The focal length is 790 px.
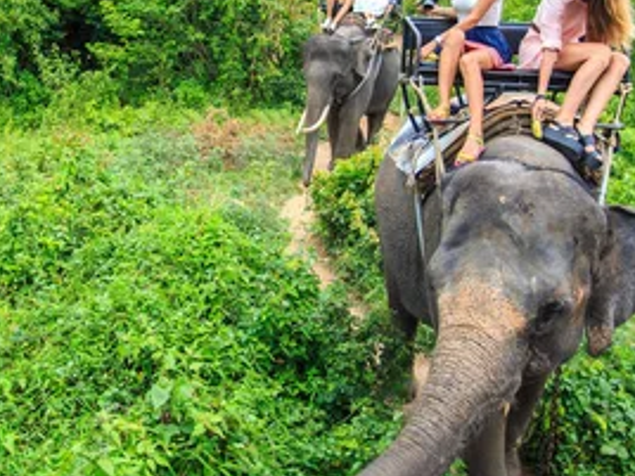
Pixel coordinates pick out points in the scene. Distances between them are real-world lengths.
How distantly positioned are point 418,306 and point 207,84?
9053 mm

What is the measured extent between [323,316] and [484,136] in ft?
5.06

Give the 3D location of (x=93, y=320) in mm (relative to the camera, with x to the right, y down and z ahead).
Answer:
(-1351, 500, 4693)

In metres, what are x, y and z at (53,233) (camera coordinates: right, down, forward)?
(-2.10, -0.03, 6.10)

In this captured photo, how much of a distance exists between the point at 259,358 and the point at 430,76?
2.13 metres

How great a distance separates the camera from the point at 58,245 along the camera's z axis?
5.99 meters

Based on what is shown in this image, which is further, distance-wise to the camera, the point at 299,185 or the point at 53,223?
the point at 299,185

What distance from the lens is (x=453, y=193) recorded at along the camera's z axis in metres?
3.92

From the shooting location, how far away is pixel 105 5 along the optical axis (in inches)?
461

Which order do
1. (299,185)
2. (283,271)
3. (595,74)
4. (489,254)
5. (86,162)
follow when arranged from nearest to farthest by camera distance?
1. (489,254)
2. (595,74)
3. (283,271)
4. (86,162)
5. (299,185)

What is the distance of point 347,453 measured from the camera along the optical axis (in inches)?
160

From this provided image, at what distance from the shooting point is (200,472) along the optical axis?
3.44 m

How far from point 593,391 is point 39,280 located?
12.3ft

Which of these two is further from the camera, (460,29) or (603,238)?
(460,29)

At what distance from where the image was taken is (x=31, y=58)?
1142cm

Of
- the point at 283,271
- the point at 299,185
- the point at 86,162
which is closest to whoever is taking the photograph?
the point at 283,271

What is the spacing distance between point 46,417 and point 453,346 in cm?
220

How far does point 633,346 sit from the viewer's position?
19.7 feet

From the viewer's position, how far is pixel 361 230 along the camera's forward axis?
743 centimetres

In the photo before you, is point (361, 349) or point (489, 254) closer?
point (489, 254)

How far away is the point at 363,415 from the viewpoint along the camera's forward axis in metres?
4.42

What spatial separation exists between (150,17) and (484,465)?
32.8 feet

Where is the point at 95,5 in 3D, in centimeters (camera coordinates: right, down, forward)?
(-367, -385, 1247)
